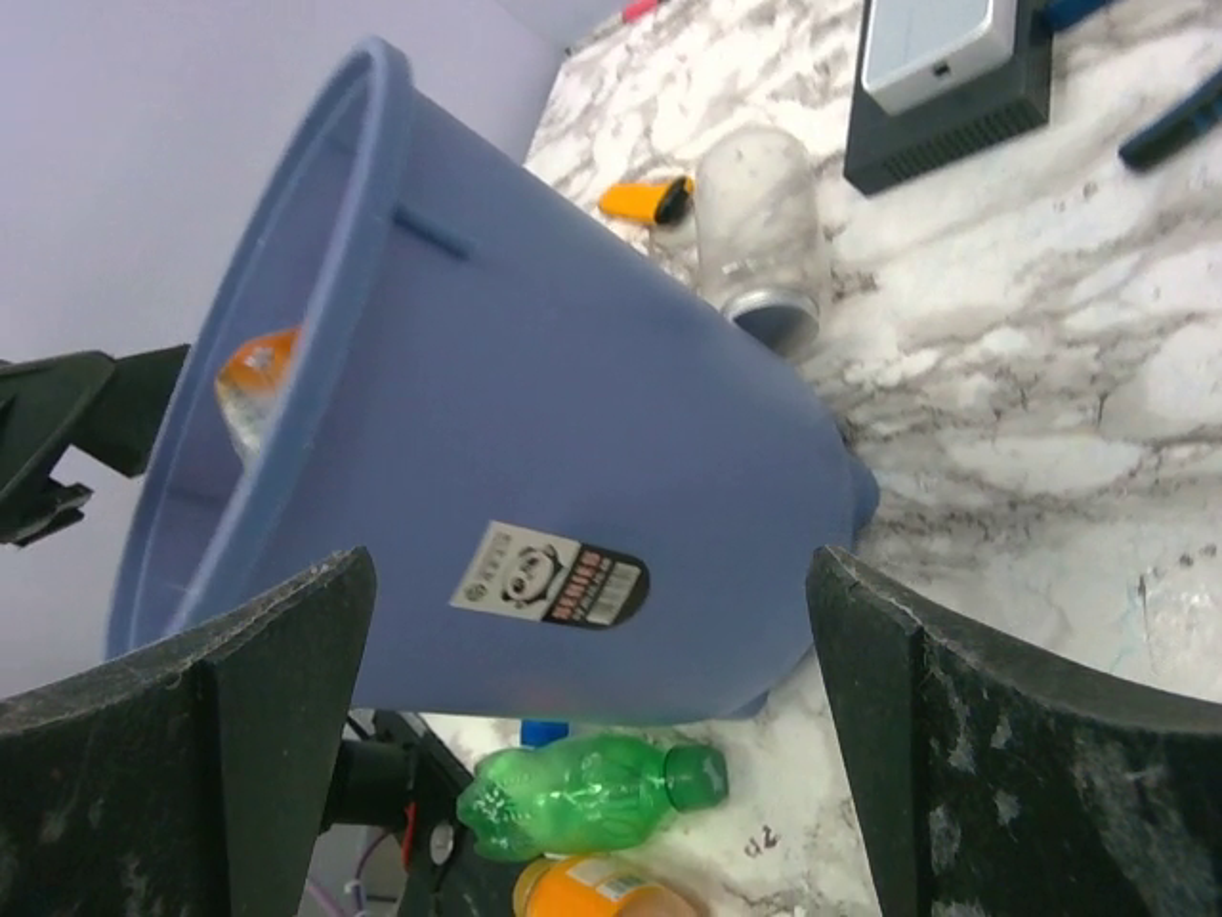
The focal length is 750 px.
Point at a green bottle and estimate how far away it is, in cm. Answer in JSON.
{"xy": [592, 793], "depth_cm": 38.1}
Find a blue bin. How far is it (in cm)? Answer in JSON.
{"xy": [592, 488], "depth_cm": 23.1}
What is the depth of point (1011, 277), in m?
0.345
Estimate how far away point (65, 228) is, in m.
0.670
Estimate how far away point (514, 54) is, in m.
0.892
